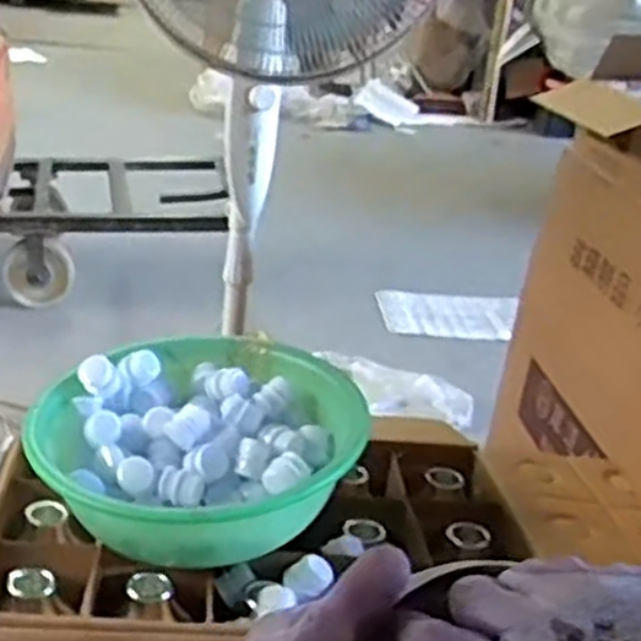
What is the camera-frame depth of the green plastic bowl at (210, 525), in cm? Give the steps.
Opposite edges: (22, 446), (367, 446)
True size across the view: about 35.2 cm
Size in the image = 367 - 22 = 345 px
Focal length: about 950 px
Depth = focal length * true size / size in the image = 950 * 35.2 / 345 = 96.9 cm
